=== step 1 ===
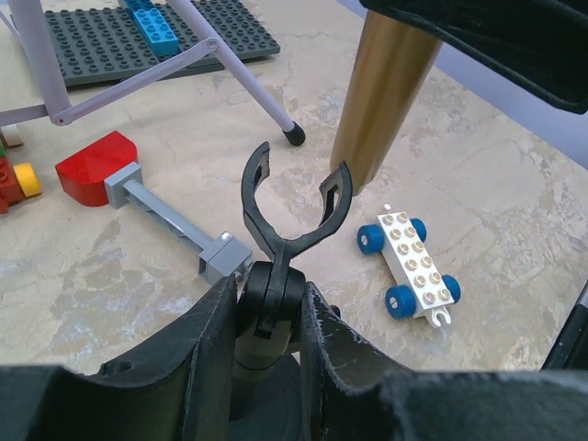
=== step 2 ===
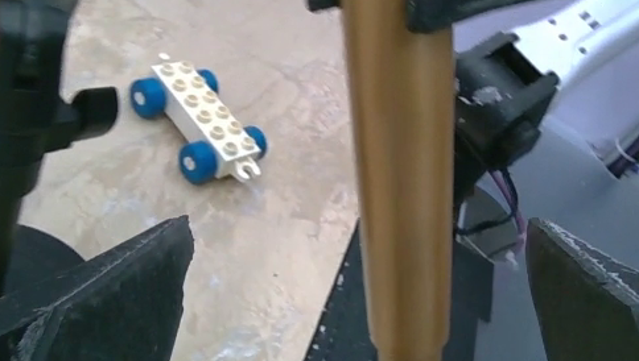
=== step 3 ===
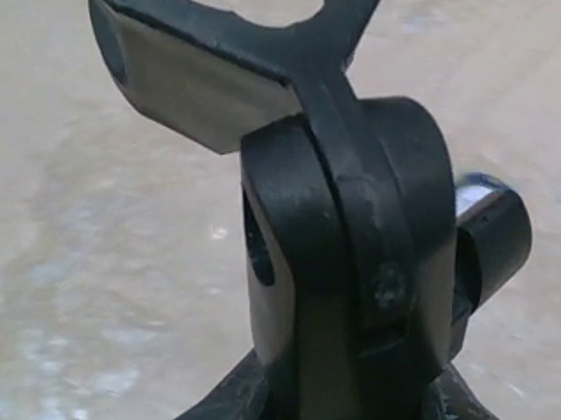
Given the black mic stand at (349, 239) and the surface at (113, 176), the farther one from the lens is the surface at (113, 176).
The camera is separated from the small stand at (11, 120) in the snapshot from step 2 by 184 mm.
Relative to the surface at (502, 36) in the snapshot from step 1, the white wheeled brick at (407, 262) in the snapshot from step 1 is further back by 220 mm.
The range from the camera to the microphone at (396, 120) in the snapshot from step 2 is 164 mm.
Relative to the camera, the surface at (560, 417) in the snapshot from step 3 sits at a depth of 294 mm.
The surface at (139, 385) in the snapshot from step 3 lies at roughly 313 mm from the camera.
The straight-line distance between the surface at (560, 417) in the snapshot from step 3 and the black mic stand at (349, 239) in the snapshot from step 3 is 262 mm.
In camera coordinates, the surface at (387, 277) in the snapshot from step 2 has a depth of 194 mm.
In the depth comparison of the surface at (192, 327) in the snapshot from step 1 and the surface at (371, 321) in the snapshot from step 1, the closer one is the surface at (192, 327) in the snapshot from step 1.
